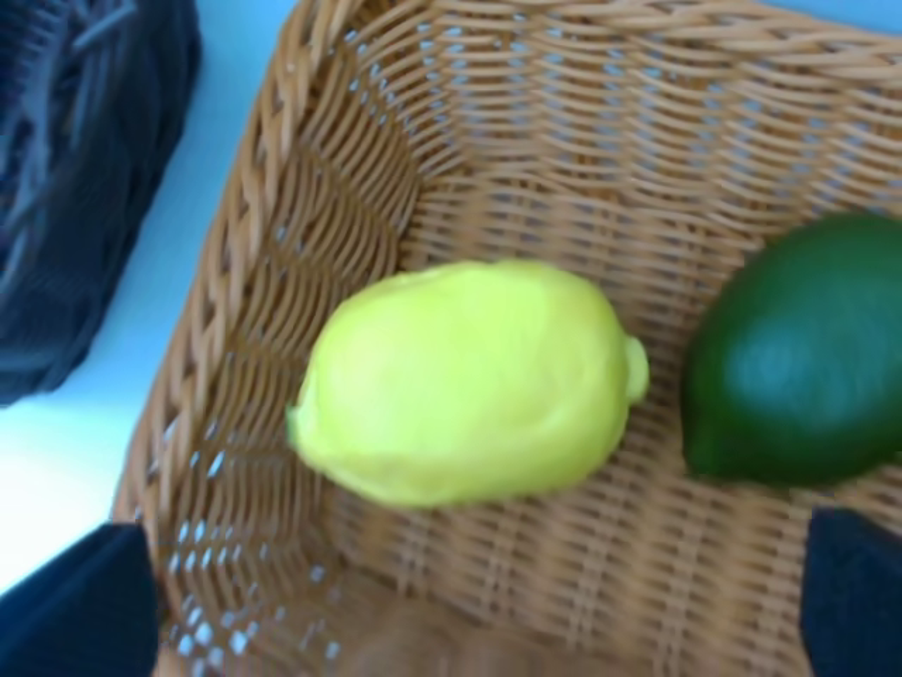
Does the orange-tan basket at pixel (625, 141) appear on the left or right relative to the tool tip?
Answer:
right
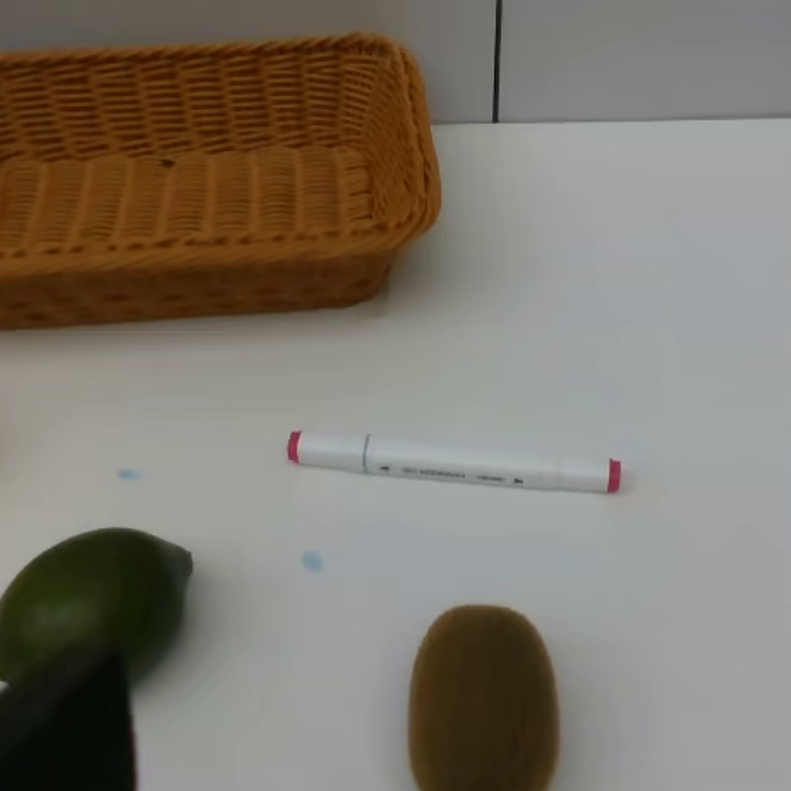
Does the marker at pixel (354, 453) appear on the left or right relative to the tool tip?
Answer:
left
